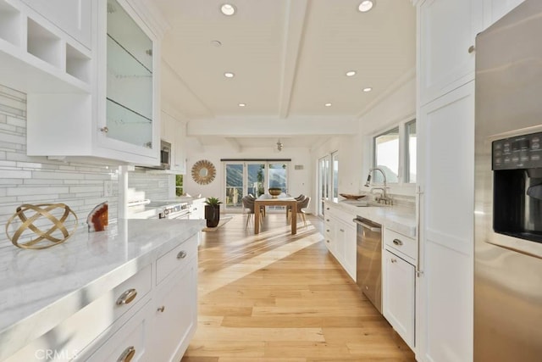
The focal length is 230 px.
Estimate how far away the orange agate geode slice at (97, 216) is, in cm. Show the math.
Opposite edges: (100, 203), (100, 231)
Actual span ≈ 16.5 cm
Span in the image = 231 - 203 = 28 px
Depth = focal length · actual span / span in the image = 230 · 16.5 / 28 = 135.5 cm
